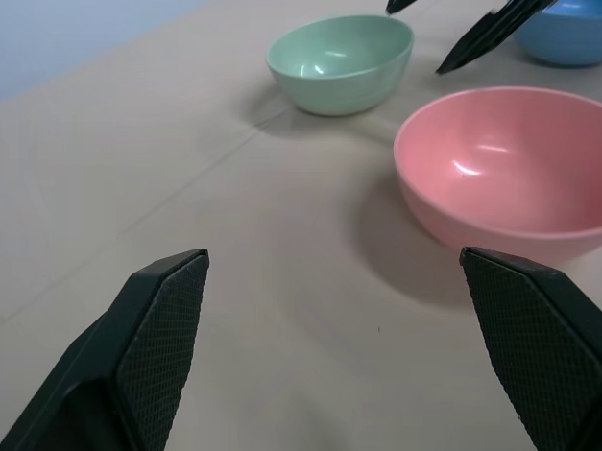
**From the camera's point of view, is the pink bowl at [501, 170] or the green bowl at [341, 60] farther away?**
The green bowl, I'd say.

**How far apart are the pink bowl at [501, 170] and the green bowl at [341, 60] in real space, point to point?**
~21.8 cm

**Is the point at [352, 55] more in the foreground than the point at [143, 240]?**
no

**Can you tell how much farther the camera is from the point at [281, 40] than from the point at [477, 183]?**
Roughly 12.2 cm.

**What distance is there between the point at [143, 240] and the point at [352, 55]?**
About 28.0 cm apart.

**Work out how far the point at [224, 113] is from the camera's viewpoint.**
The point at [224, 113] sits about 38.7 cm away.

